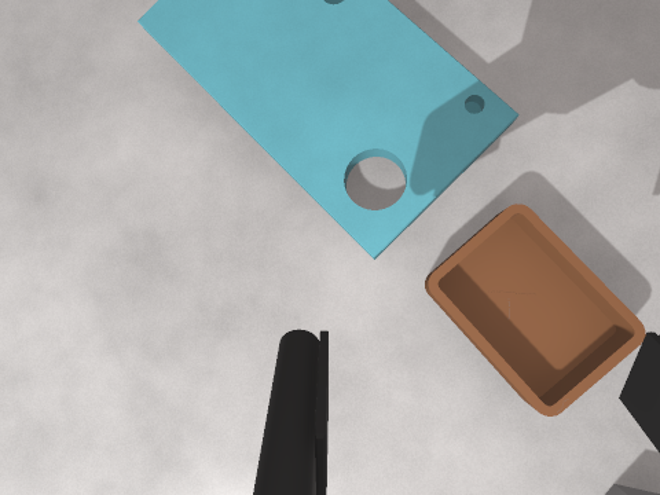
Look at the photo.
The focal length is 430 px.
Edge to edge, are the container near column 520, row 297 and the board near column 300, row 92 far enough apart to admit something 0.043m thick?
No
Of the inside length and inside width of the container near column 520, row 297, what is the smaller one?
Approx. 0.043m
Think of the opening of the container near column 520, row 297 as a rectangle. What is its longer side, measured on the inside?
Approx. 0.061m
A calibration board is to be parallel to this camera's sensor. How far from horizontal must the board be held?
Approx. 9 degrees
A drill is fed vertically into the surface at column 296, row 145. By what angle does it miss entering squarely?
Approx. 0 degrees
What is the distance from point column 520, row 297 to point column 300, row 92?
Approx. 0.126m
